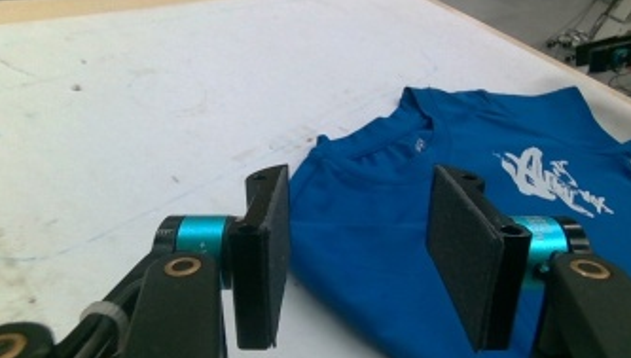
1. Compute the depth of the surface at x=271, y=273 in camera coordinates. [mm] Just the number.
84
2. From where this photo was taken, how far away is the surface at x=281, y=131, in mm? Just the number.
281
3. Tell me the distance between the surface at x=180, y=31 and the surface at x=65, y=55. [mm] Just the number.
98
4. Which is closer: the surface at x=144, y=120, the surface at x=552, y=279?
surface at x=552, y=279
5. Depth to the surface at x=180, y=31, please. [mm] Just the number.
354
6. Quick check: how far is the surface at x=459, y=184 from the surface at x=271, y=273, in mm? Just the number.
50
